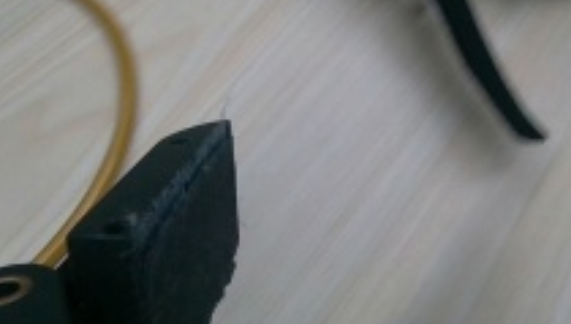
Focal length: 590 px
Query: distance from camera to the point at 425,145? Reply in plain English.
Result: It's about 18.7 cm away.
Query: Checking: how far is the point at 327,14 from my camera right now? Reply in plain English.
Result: Around 21.8 cm.
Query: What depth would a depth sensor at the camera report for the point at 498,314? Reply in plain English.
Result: The depth is 15.9 cm.
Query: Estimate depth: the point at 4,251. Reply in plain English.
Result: About 18.7 cm.
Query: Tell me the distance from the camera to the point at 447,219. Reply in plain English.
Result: The camera is 17.4 cm from the point at 447,219.
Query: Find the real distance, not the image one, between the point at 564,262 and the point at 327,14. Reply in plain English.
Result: Somewhere around 12.0 cm.
